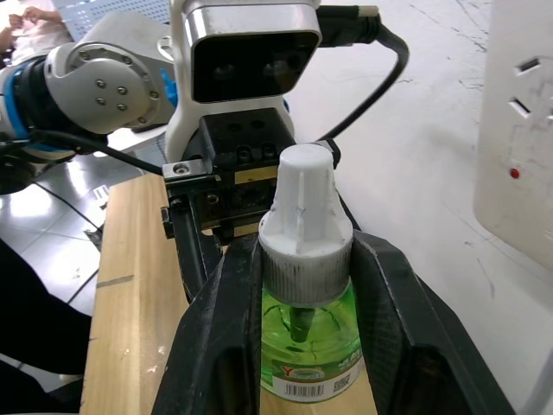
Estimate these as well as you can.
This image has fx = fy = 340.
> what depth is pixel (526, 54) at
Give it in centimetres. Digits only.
10.9
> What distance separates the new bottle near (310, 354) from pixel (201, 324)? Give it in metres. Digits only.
0.048
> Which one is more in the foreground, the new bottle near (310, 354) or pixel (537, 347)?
new bottle near (310, 354)
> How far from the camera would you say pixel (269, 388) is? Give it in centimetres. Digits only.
10.5
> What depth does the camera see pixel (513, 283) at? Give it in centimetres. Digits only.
19.2
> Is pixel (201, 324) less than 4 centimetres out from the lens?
no
